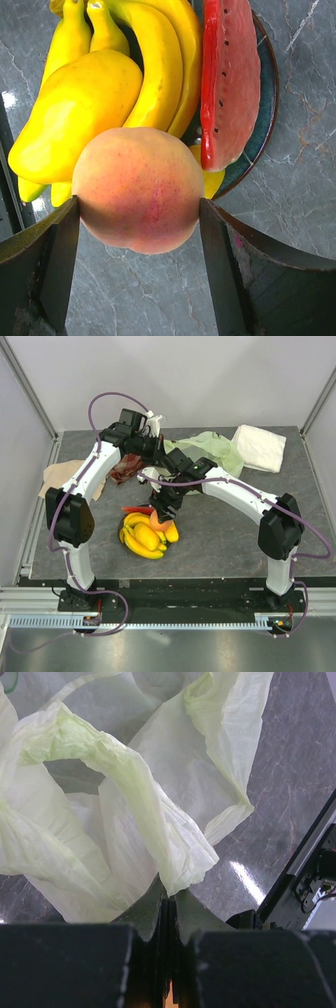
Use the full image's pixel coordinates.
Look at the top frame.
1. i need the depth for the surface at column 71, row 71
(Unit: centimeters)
18.1cm
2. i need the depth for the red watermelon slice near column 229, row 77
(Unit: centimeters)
19.3cm
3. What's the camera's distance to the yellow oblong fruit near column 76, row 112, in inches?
7.0in
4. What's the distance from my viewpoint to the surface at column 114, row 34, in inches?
7.8in
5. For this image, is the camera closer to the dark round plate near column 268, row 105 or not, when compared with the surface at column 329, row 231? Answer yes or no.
yes
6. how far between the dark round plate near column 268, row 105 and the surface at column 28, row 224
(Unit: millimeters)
299mm
